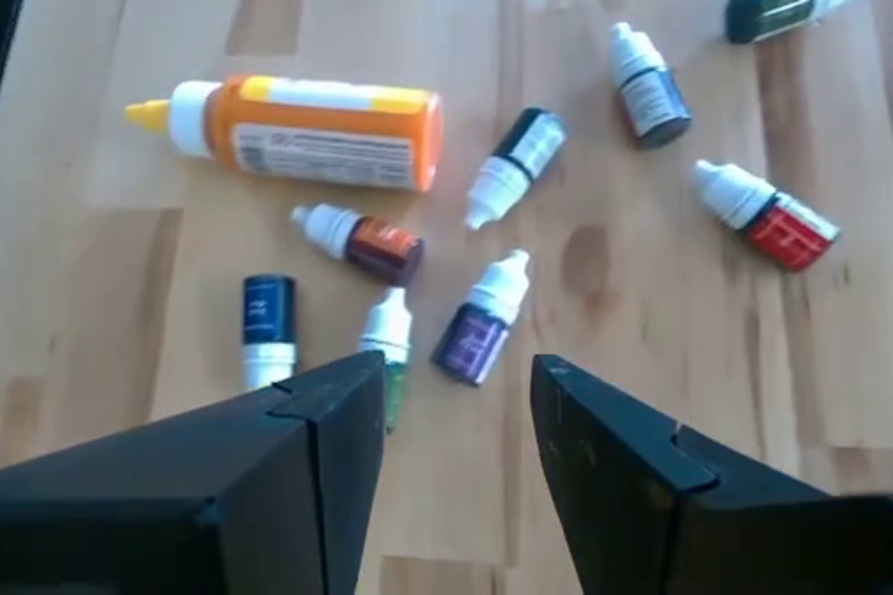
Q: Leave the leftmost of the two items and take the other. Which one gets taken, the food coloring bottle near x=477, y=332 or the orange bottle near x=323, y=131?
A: the food coloring bottle
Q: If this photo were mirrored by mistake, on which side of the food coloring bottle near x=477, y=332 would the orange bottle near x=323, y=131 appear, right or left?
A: right
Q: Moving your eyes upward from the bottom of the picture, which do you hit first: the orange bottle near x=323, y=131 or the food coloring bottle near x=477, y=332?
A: the food coloring bottle
